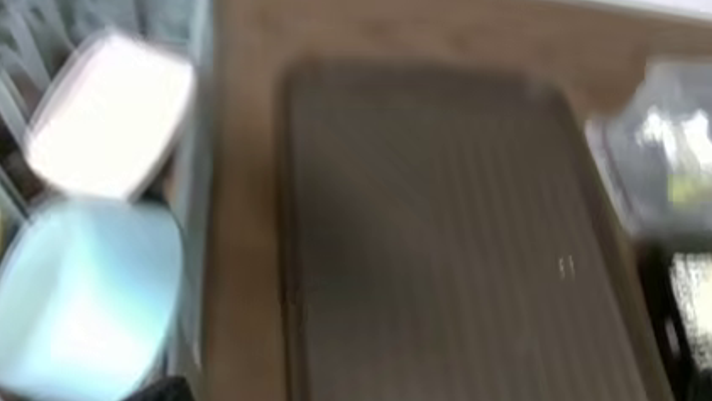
> How far is the point at (616, 60) from me, looking through this camera, in centimetres?
61.7 centimeters.
> hey which is further back, the point at (525, 371) or the point at (621, 63)
The point at (621, 63).
> For this image, determine the depth of the point at (514, 361). In centimetres, please.
41.6 centimeters.
> i need the depth for the point at (334, 320)
In centimetres, please.
41.0 centimeters.
> How far away from the viewer does the point at (164, 43) sit, in centimetres?
48.4 centimeters.
> What depth does the camera see the point at (641, 115) at, in centimetres?
52.3 centimeters.
